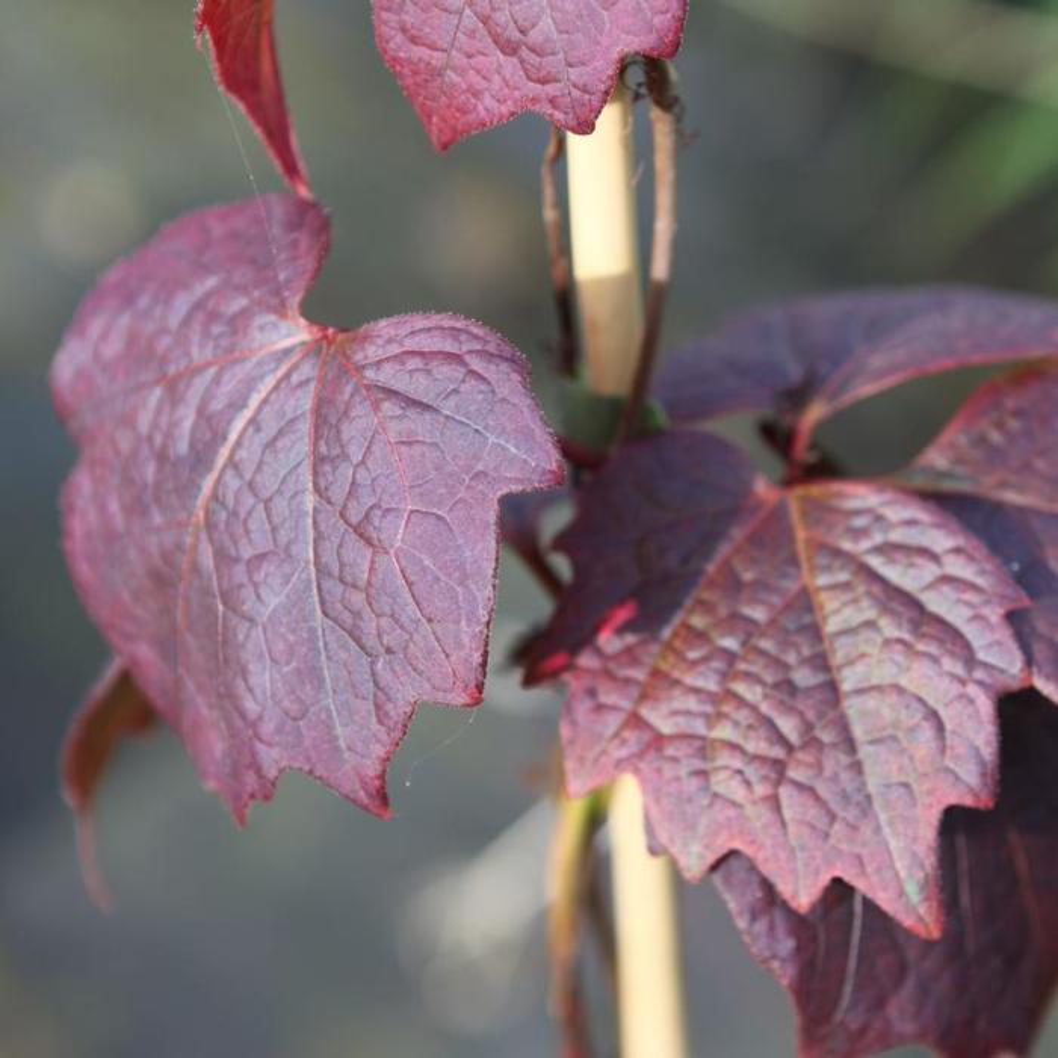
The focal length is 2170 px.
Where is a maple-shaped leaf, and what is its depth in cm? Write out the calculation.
Location: (284, 499)
Edges: (212, 209), (366, 807)
Apparent size = √((366 − 212)² + (807 − 209)²) = 618 px
True size ≈ 7.7 cm
Distance from the camera = focal length × true size ÷ apparent size = 2170 × 7.7 ÷ 618 = 27.0 cm
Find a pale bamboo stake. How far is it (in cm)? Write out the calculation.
Location: (608, 248)
Edges: (611, 393), (617, 88)
Apparent size = √((617 − 611)² + (393 − 88)²) = 305 px
True size ≈ 4.2 cm
Distance from the camera = focal length × true size ÷ apparent size = 2170 × 4.2 ÷ 305 = 29.9 cm
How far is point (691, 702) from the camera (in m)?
0.281
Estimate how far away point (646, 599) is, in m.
0.289
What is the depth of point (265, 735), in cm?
26.9
